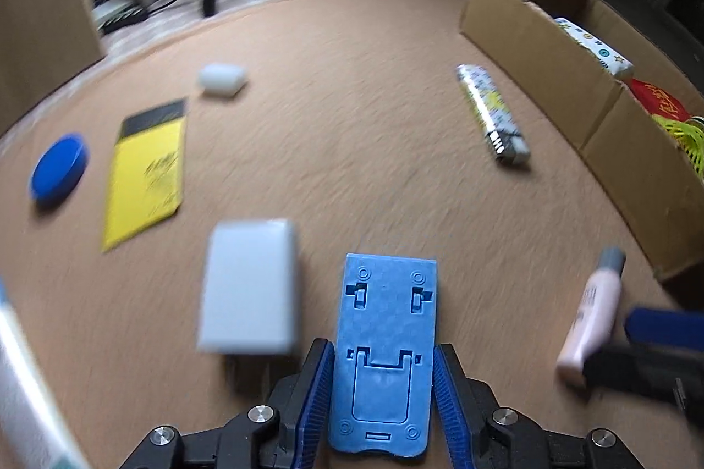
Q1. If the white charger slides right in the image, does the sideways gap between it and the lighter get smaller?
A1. yes

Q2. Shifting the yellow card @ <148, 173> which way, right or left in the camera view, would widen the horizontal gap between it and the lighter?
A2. left

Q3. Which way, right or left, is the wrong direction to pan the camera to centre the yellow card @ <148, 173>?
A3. right

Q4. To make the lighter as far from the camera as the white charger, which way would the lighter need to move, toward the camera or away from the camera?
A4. toward the camera

